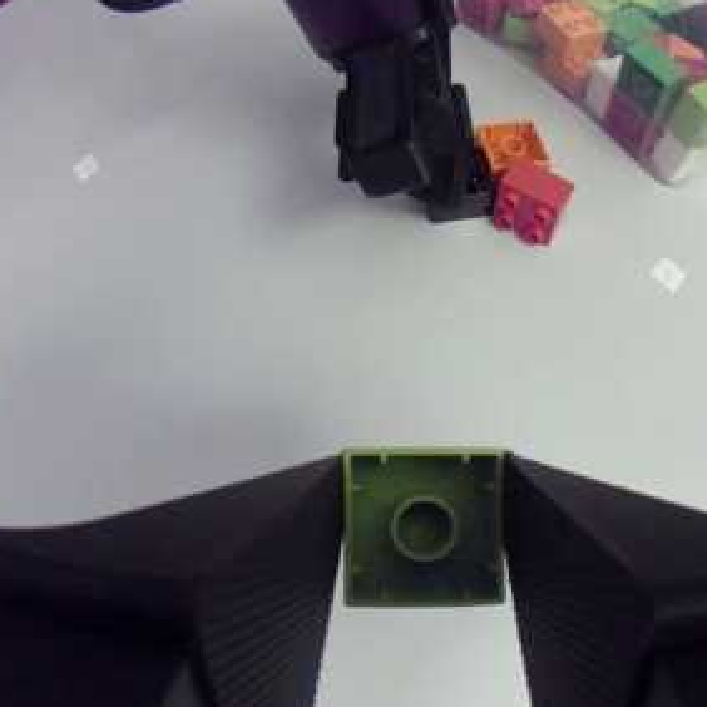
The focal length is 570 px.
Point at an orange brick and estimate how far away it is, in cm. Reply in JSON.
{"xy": [512, 144], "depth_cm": 28.5}
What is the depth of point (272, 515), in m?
0.061
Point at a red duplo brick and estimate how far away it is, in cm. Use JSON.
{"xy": [535, 194], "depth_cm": 25.6}
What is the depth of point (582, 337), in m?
0.260
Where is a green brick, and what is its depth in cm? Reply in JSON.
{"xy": [422, 495], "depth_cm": 10.6}
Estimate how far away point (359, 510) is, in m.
0.105
